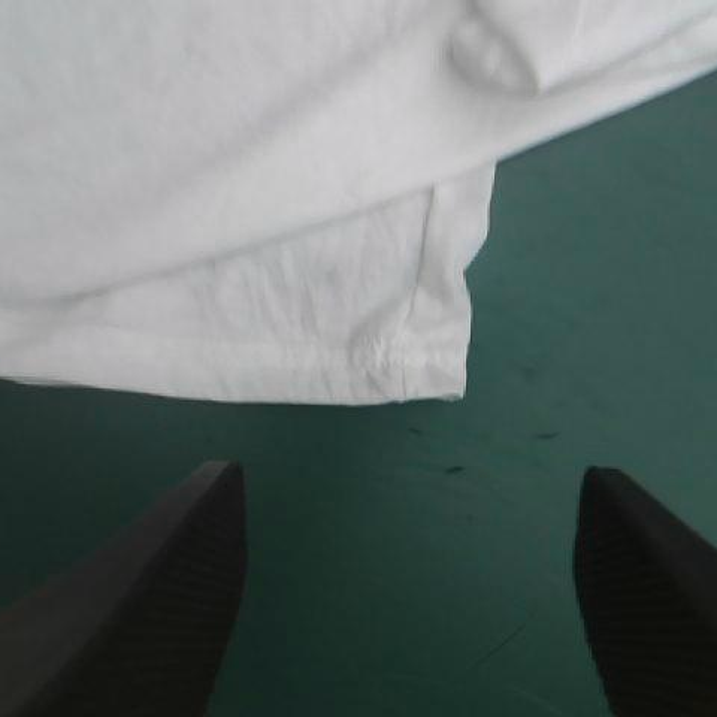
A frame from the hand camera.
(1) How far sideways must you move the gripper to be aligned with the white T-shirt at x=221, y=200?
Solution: 58 millimeters to the left
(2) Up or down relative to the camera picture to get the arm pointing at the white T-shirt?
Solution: up
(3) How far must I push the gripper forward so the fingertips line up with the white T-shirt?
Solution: about 121 millimeters
